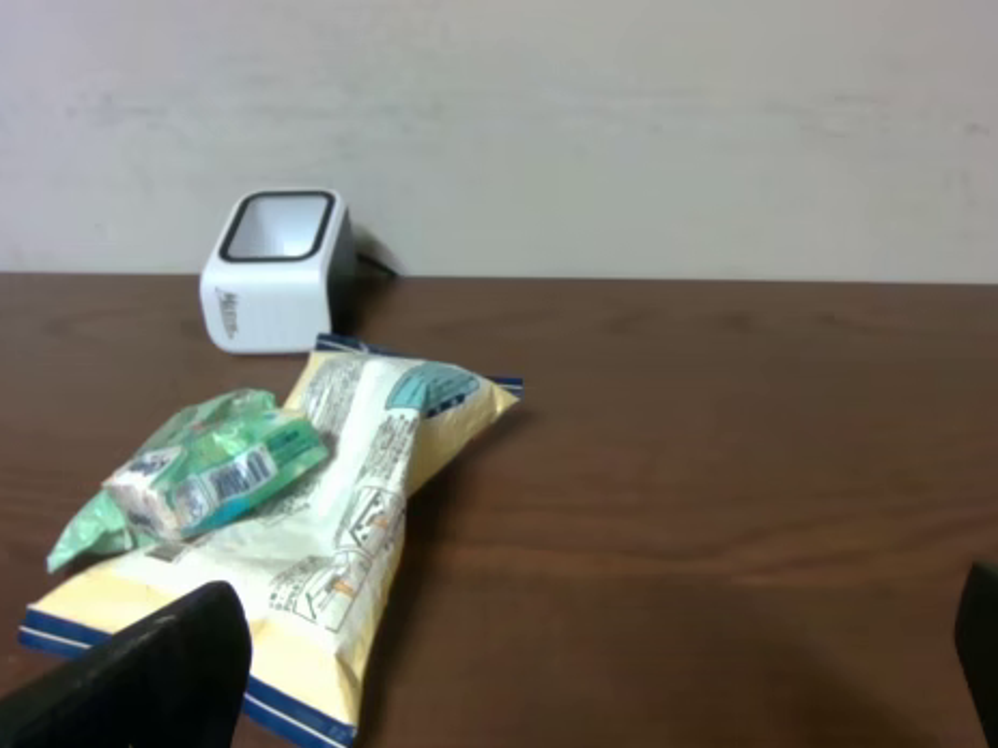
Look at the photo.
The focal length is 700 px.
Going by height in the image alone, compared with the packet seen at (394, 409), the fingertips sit lower.
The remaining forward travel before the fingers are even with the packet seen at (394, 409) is 22.0 cm.
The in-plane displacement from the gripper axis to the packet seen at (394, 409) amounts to 9.2 cm left and 7.5 cm down.
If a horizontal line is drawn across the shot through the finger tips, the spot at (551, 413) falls above it.
